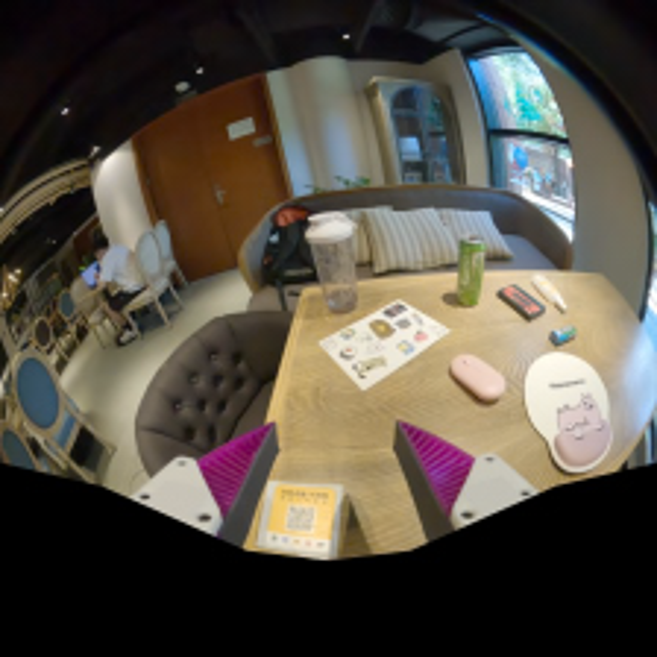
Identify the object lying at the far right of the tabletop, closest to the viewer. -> It is a mouse pad with a cartoon animal and a pink wrist rest.
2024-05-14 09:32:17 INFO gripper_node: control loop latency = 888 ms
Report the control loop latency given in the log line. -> The control loop latency is 888 ms.
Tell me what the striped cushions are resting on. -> The sofa behind the table.
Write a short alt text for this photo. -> A gripper with purple-lined fingers reaches toward a wooden table with assorted small items in a café-like room.
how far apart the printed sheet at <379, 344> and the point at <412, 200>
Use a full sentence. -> The printed sheet at <379, 344> and the point at <412, 200> sit about 1.253 m from each other.
